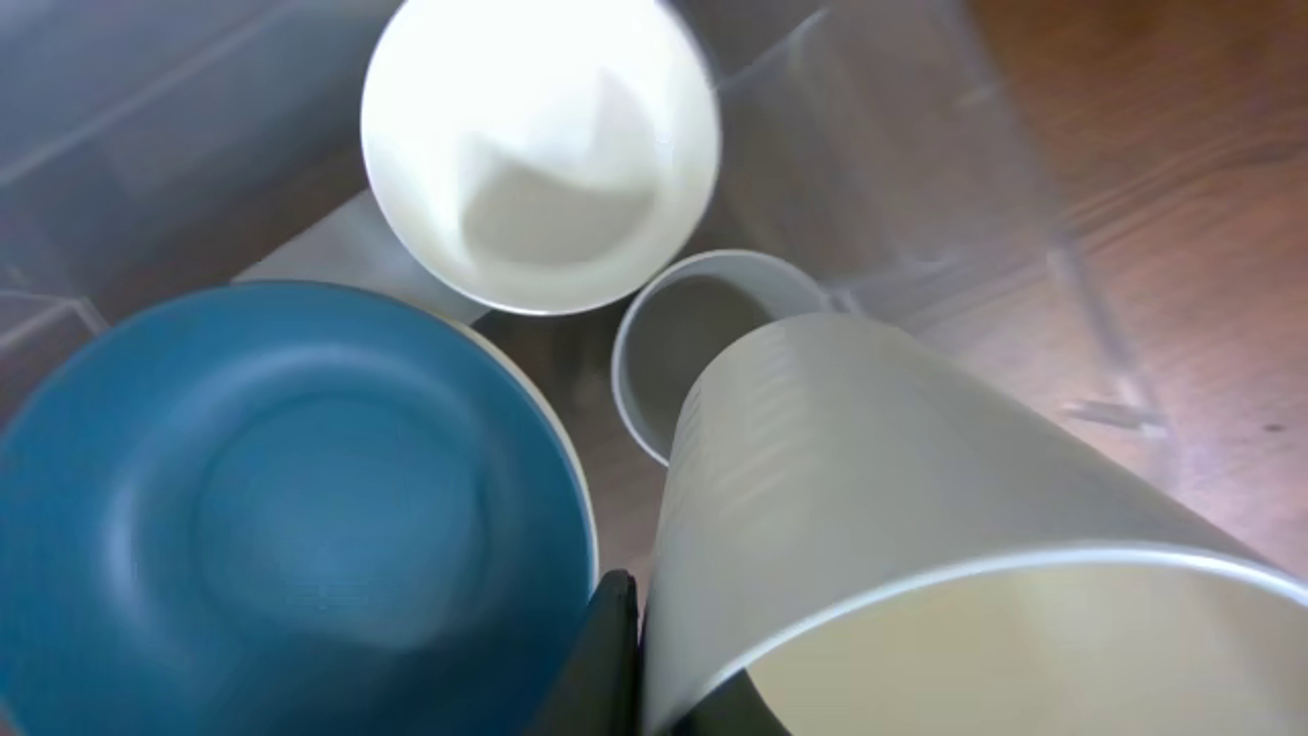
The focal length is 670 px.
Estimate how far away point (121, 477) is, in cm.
24.8
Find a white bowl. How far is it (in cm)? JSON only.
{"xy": [542, 135], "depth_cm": 26.5}
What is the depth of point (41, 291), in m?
0.274
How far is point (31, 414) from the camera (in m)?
0.215
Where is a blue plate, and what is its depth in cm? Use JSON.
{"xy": [297, 532], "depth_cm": 27.5}
